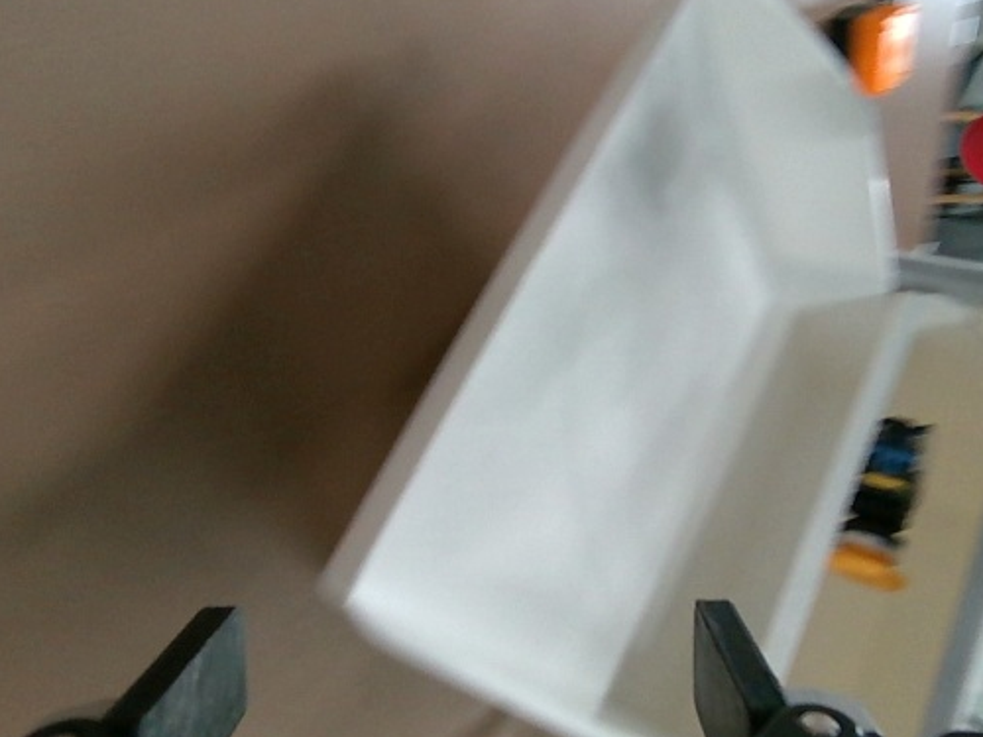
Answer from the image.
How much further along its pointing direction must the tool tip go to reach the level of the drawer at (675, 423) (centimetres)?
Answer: Roughly 22.0 centimetres.
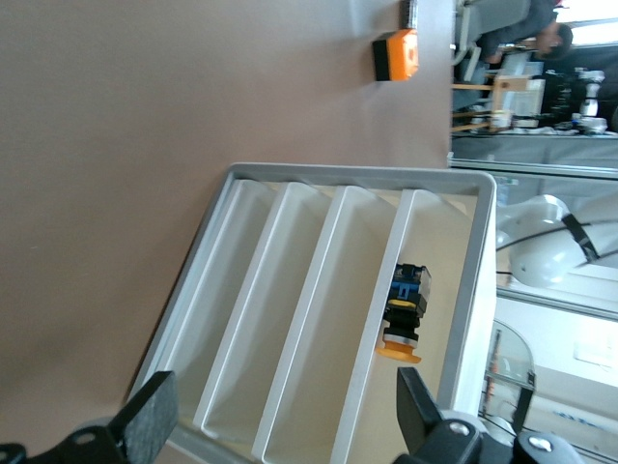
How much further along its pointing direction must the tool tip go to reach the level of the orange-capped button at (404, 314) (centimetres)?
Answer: Roughly 14.6 centimetres.
